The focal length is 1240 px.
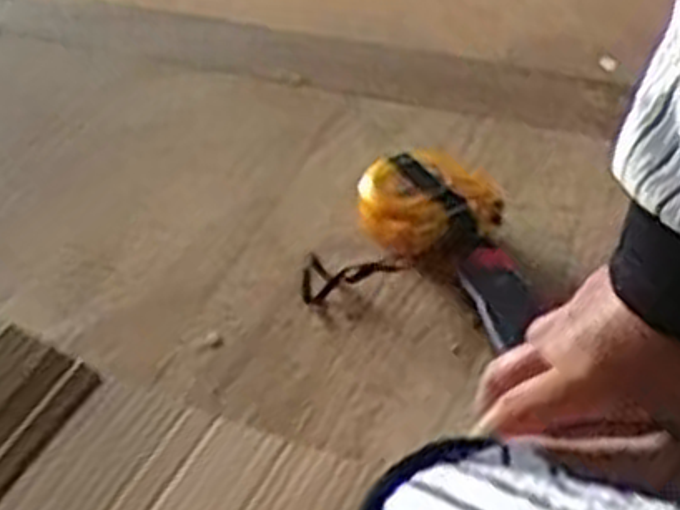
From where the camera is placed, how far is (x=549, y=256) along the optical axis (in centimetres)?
82.0

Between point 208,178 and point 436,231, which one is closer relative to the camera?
point 436,231

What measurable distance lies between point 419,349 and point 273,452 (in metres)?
0.12

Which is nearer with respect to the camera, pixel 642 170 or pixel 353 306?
pixel 642 170

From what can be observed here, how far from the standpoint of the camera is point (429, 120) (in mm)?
935

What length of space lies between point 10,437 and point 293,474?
15.6cm

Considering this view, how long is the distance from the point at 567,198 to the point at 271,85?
269 mm

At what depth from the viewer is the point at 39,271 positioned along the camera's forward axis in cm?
80.6

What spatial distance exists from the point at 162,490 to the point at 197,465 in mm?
25

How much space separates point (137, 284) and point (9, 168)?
0.17 meters

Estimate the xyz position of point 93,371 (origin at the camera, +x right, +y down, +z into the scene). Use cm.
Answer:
(-14.5, 6.8, 72.7)

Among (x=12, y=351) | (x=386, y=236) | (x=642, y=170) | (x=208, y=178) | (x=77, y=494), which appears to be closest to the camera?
(x=642, y=170)

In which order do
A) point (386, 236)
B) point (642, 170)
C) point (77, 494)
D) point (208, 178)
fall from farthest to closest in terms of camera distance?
point (208, 178), point (386, 236), point (77, 494), point (642, 170)

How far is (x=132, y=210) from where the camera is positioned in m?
0.86

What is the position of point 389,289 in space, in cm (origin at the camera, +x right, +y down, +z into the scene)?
(3.1, 2.2, 78.7)

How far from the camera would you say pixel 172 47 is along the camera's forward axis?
1025 millimetres

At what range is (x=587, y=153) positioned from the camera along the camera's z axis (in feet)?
2.91

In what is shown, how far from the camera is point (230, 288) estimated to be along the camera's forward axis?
795 millimetres

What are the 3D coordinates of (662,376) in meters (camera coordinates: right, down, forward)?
(0.134, 0.050, 0.527)

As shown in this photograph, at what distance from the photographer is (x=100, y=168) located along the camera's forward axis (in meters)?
0.90

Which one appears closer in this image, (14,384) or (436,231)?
(14,384)

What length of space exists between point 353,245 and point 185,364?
14.0cm

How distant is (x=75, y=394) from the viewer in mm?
710
